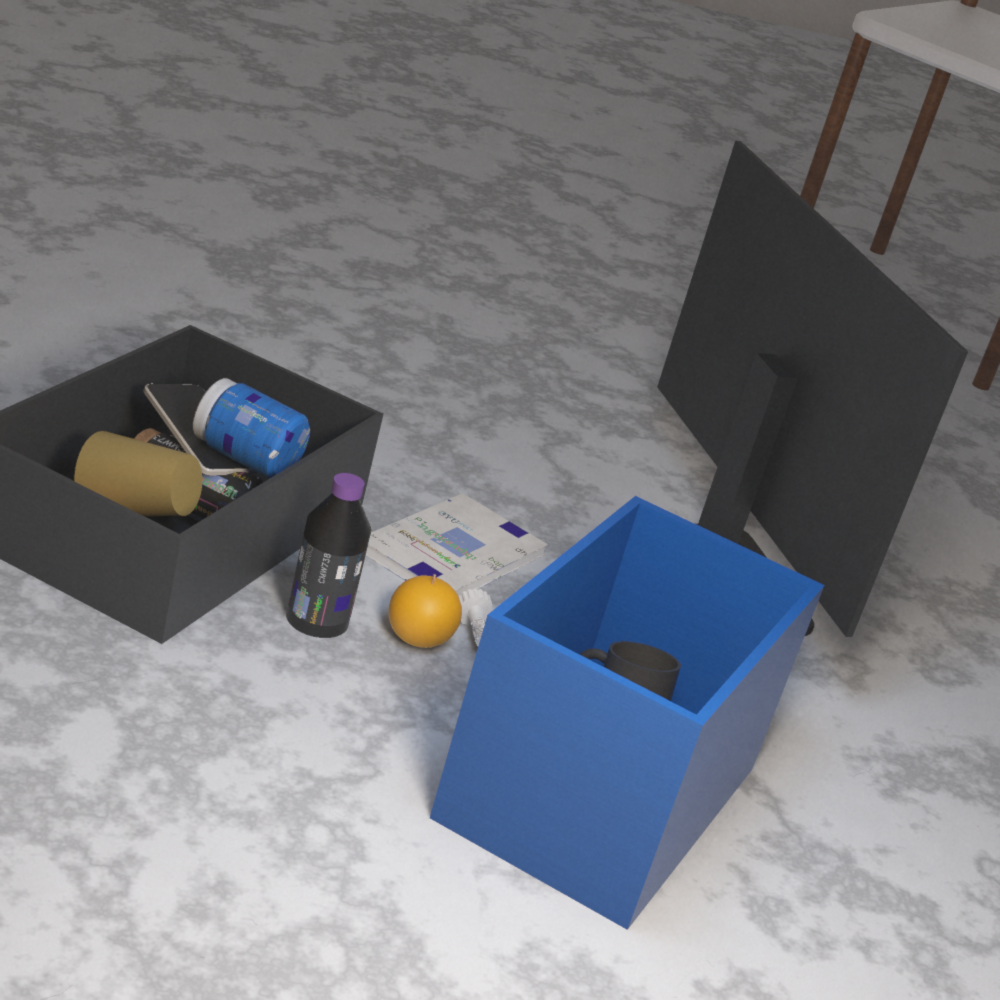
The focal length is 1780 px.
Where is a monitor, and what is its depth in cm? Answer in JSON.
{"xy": [805, 385], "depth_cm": 189.5}
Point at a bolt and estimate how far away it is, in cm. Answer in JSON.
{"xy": [475, 610], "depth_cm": 183.6}
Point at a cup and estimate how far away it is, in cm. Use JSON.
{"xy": [140, 475], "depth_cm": 179.2}
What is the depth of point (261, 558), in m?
1.83
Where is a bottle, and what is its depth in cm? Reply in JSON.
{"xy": [330, 561], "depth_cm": 172.9}
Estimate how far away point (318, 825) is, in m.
1.53
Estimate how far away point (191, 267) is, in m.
2.47
